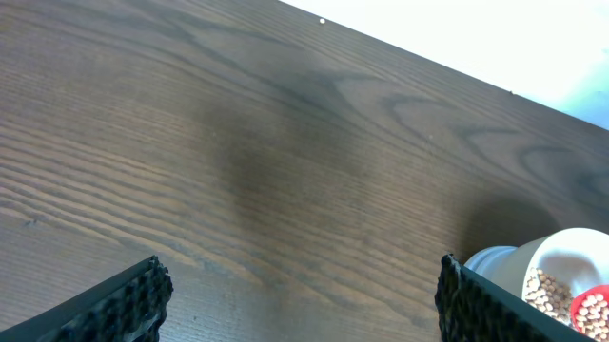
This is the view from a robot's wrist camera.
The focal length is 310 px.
Q1. Can you see whether the surface at column 248, row 304 or the brown wooden desk at pixel column 238, row 142 is farther from the camera?
A1. I think the brown wooden desk at pixel column 238, row 142.

Q2. Can you see whether the red scoop at pixel column 594, row 313 or the surface at column 558, row 15 is farther from the camera?
A2. I think the surface at column 558, row 15.

Q3. Can you see whether the white bowl at pixel column 561, row 249 or the surface at column 58, row 300 is farther from the camera?
A3. I think the white bowl at pixel column 561, row 249.

Q4. Can you see whether the surface at column 497, row 310 or the surface at column 462, row 52 is farther from the camera?
A4. I think the surface at column 462, row 52.

